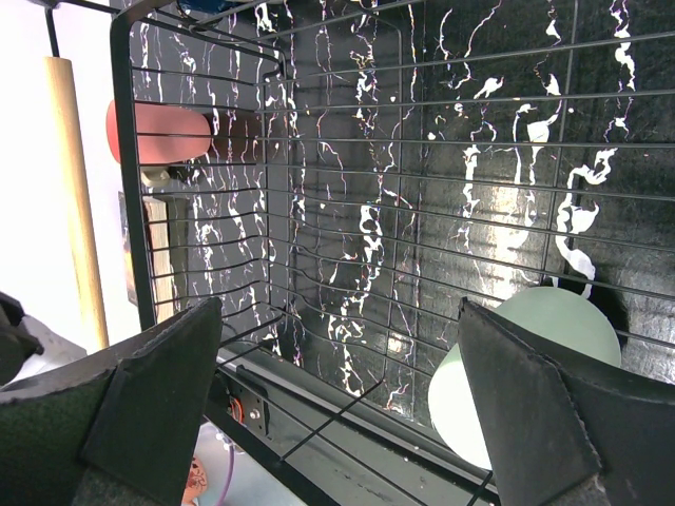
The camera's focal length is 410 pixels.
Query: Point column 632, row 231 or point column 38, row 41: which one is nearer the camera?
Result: Should be point column 632, row 231.
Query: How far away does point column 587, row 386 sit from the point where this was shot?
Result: Its depth is about 73 mm.
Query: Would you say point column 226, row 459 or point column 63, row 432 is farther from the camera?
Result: Point column 226, row 459 lies farther out.
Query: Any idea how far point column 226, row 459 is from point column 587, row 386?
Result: It's about 697 mm.
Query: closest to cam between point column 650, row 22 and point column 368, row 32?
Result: I'd say point column 650, row 22.
